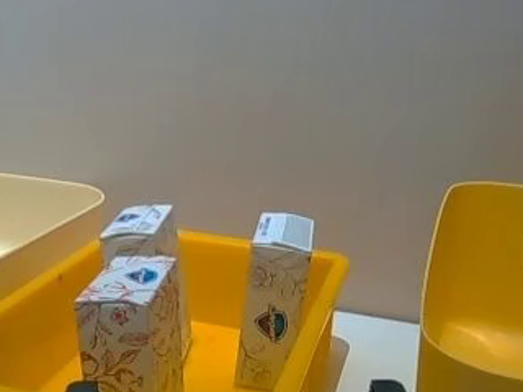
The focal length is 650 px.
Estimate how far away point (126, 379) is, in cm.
30.7
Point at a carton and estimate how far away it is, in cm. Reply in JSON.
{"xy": [281, 247], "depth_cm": 37.1}
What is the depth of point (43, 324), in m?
0.397
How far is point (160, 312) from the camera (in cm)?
31.4
